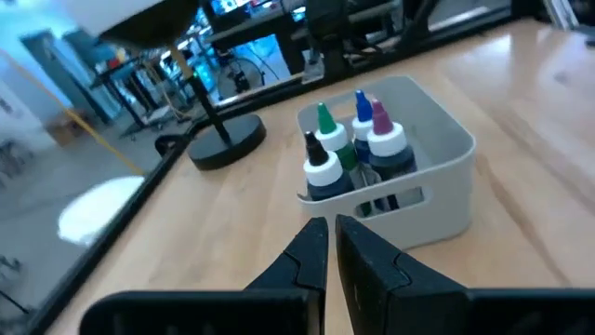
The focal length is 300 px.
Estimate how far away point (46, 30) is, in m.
4.238
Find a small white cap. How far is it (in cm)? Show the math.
Position in the image: (387, 144)
Edge pixels: (369, 146), (404, 135)
Apparent size = √((404 − 369)² + (146 − 135)²) = 37 px
Actual size ≈ 2.7 cm
Distance = focal length × actual size / apparent size = 300 × 2.7 / 37 = 21.9 cm
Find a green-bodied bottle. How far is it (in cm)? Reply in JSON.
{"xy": [331, 133], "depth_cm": 25.9}
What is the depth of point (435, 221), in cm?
23.8
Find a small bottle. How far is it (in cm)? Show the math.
Position in the image: (329, 181)
Edge pixels: (304, 170), (337, 158)
Apparent size = √((337 − 304)² + (170 − 158)²) = 35 px
Actual size ≈ 2.7 cm
Distance = focal length × actual size / apparent size = 300 × 2.7 / 35 = 23.1 cm
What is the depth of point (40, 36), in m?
4.227
